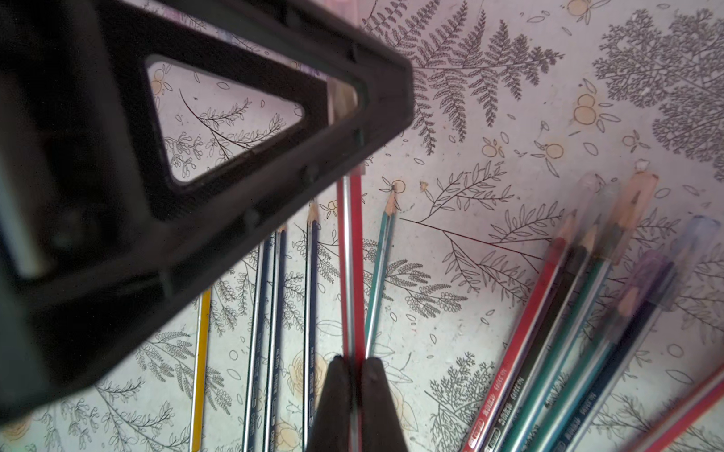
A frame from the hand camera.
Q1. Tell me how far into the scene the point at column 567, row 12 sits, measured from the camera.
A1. 172 millimetres

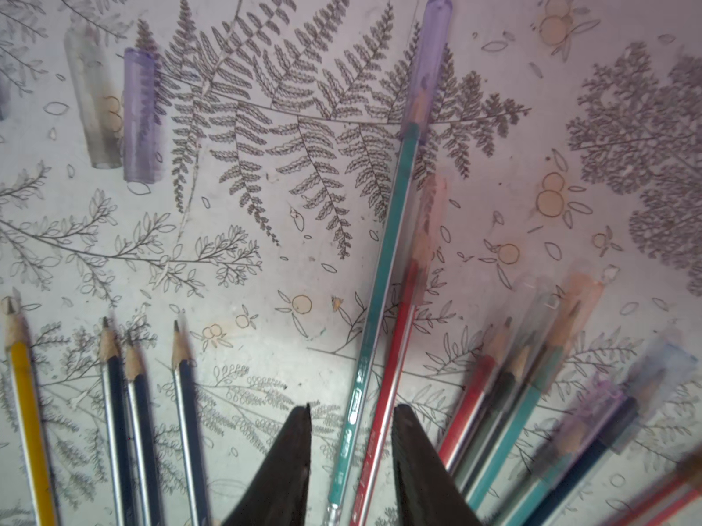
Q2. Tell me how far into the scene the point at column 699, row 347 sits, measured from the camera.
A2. 123 millimetres

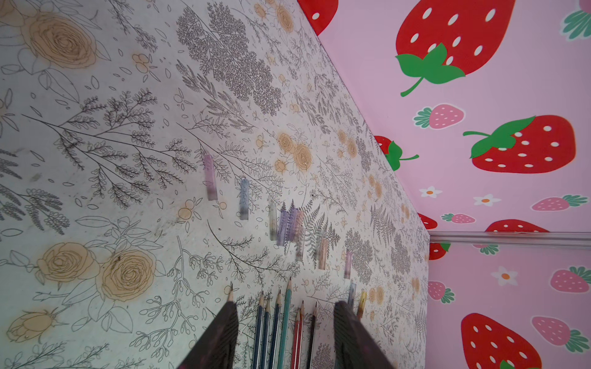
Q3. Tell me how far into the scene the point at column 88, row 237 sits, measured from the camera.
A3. 159 millimetres

